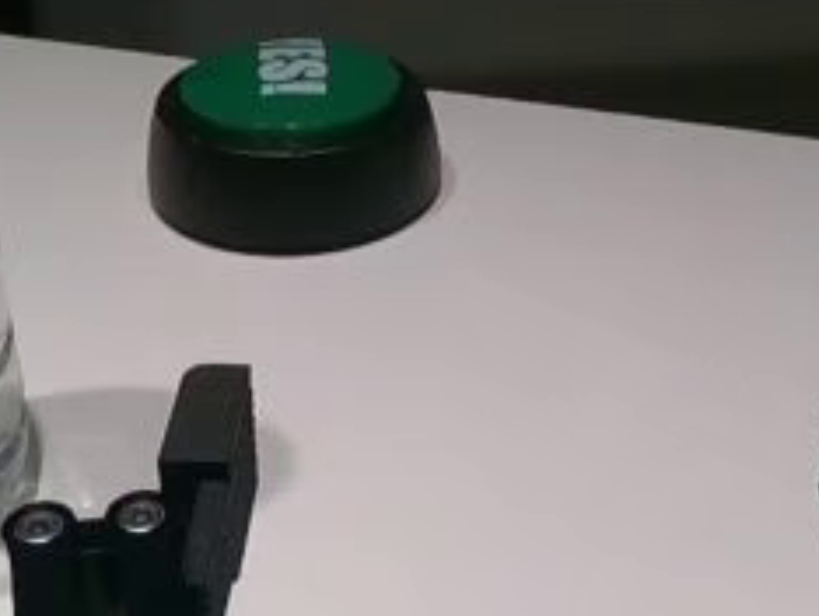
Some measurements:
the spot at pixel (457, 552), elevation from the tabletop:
0.0 centimetres
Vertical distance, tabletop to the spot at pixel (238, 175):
2.4 centimetres
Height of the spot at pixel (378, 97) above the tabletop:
3.6 centimetres
